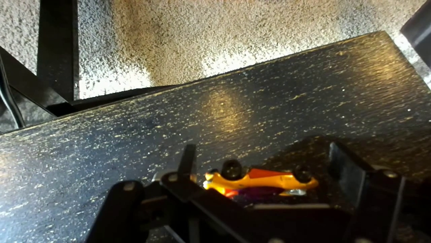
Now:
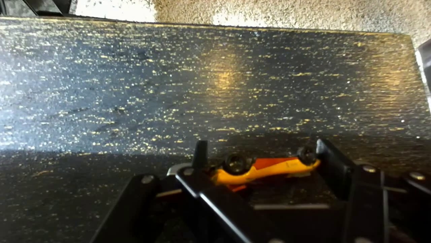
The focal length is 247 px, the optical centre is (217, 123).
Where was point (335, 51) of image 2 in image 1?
[321, 66]
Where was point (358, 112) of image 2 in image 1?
[363, 114]
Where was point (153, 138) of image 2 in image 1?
hidden
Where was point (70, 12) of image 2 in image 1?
[75, 97]
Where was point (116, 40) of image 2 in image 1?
[124, 118]
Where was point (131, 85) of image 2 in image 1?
[147, 154]
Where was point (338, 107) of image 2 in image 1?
[342, 116]
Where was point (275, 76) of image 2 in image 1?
[274, 105]
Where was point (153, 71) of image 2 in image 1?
[163, 135]
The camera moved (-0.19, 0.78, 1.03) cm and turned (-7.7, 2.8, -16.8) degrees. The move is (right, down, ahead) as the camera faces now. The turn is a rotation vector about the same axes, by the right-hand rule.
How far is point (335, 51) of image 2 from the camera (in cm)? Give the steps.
Same point in image 1: (321, 66)
Lens distortion: small
With the camera's turn undone = (321, 66) rotated by (7.7, -2.8, 16.8) degrees = (327, 64)
Shift in y = 64 - 51 = 13 px
Pixels from centre = 64 - 123 = -59 px
Depth = (focal length * move down - pixels from centre * move ahead) / shift = (247 * 0.78 - (-59) * 1.03) / 13 = (192.66 - (-60.77)) / 13 = 253.43 / 13 = 19.5 cm
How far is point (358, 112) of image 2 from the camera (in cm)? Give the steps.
Same point in image 1: (363, 114)
Lens distortion: small
With the camera's turn undone = (363, 114) rotated by (7.7, -2.8, 16.8) degrees = (349, 122)
Shift in y = 122 - 112 = 10 px
Pixels from centre = 122 - 123 = -1 px
Depth = (focal length * move down - pixels from centre * move ahead) / shift = (247 * 0.78 - (-1) * 1.03) / 10 = (192.66 - (-1.03)) / 10 = 193.69 / 10 = 19.4 cm
